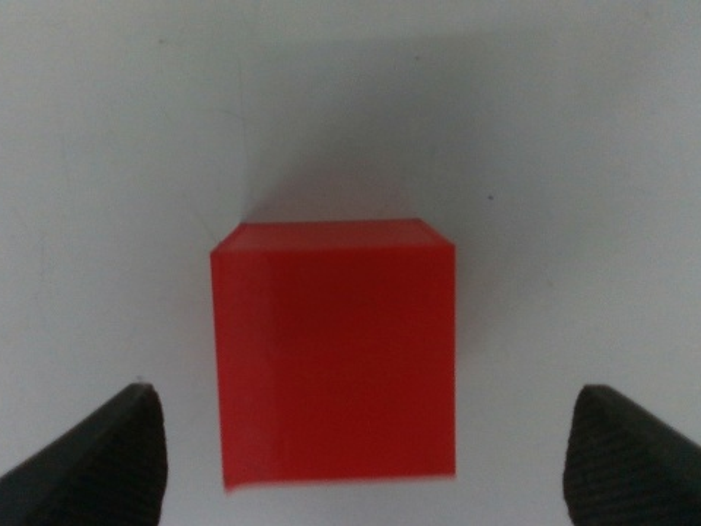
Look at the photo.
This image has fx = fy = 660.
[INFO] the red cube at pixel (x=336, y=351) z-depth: 13 cm
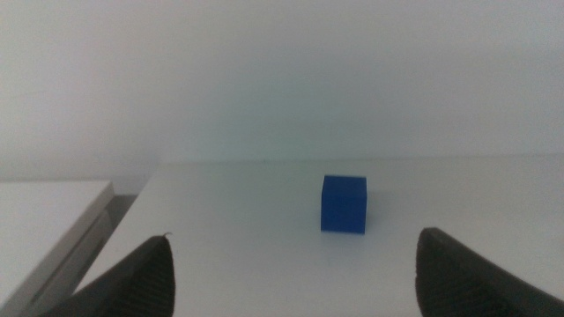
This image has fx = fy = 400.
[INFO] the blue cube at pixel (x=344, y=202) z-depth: 45 cm
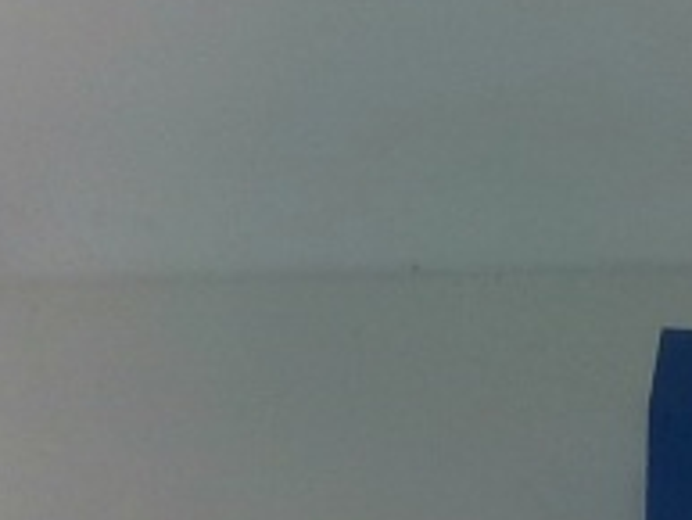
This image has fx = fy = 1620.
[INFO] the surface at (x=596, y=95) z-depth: 61 cm
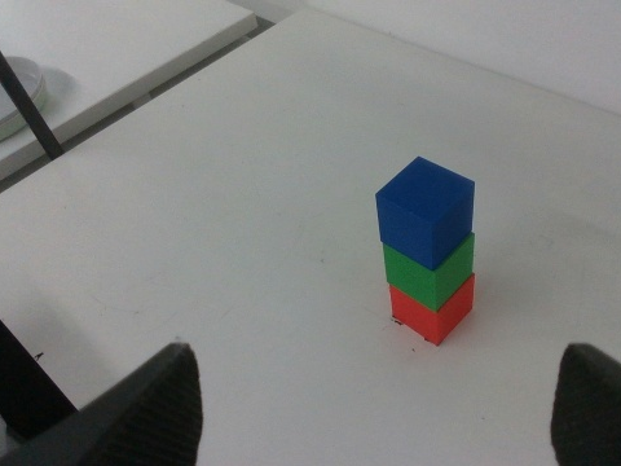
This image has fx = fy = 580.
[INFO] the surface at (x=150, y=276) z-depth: 59 cm
